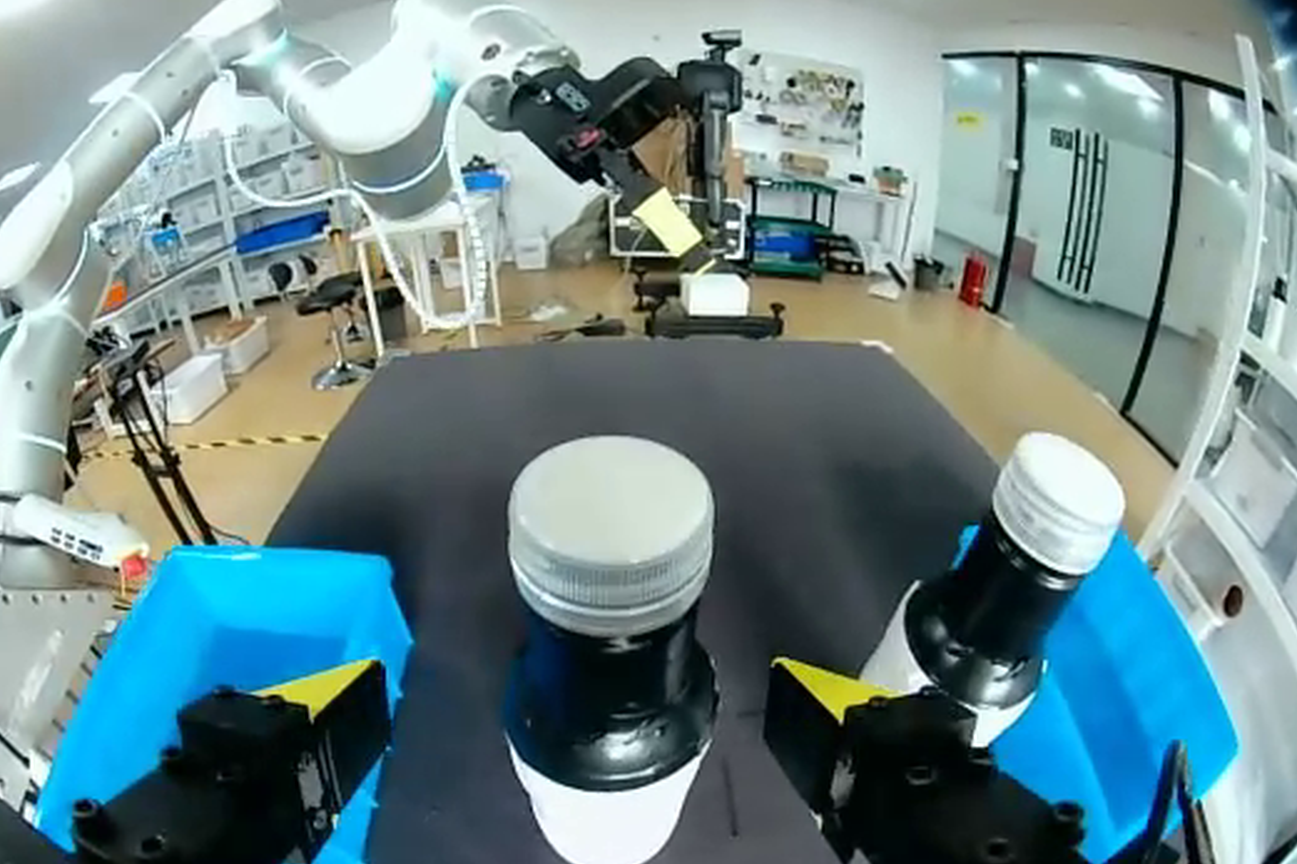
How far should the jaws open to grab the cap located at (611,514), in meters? 0.036 m
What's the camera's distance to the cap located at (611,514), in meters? 0.091 m
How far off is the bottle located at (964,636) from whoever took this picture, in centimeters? 12.6 cm
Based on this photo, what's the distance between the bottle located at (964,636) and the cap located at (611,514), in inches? 4.7 in
